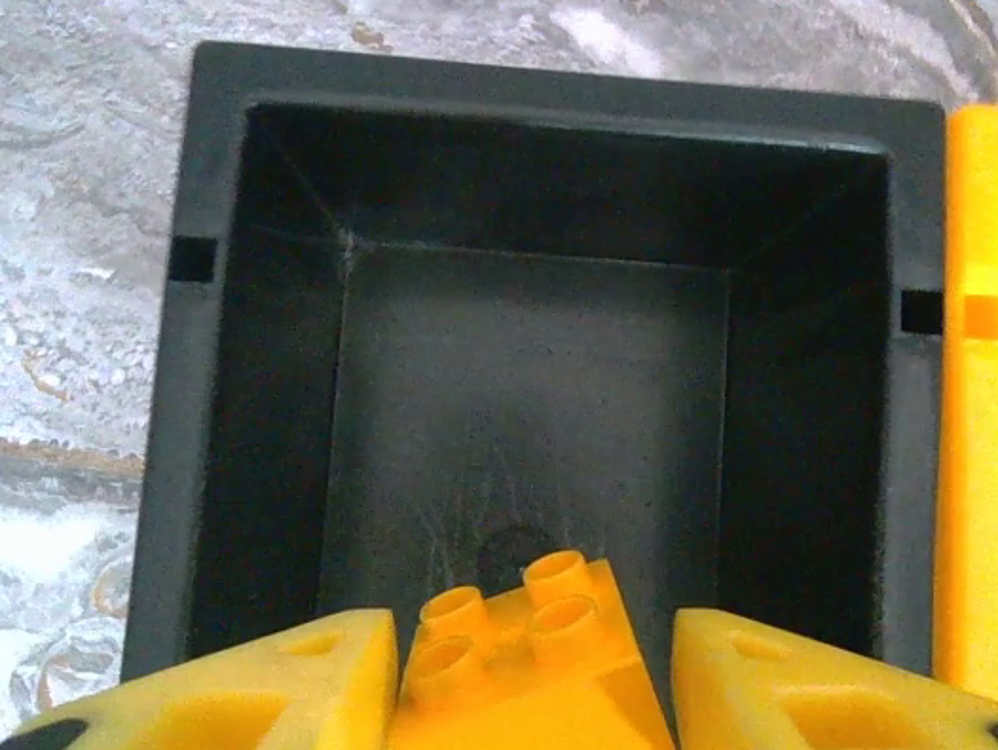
end effector tip to the yellow brick distance:
1.0 centimeters
fingertip plane to the black bin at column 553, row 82:
5.6 centimeters
the black bin left-right offset from the gripper axis:
right: 0.3 centimeters
